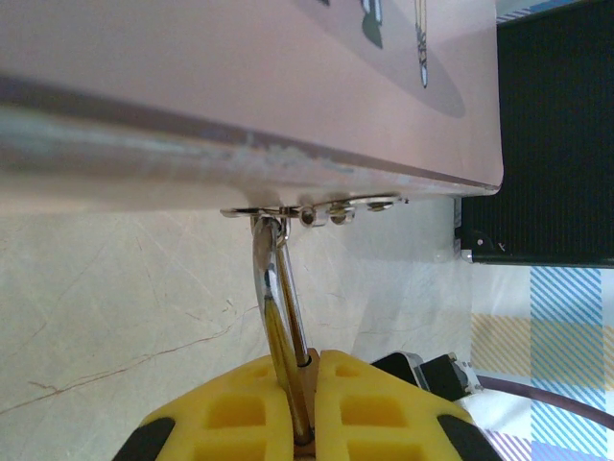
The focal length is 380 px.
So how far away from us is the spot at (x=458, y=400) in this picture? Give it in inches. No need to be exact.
The spot at (x=458, y=400) sits about 8 in away.
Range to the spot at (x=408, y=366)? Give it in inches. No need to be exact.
Depth: 8 in.
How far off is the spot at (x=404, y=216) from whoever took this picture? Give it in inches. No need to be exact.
It's roughly 13 in from the lens.
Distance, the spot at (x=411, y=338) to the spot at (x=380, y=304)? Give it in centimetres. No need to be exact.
roughly 8 cm
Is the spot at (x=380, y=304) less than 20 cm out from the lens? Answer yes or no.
no
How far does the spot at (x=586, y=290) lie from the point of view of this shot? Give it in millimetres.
545 mm from the camera.
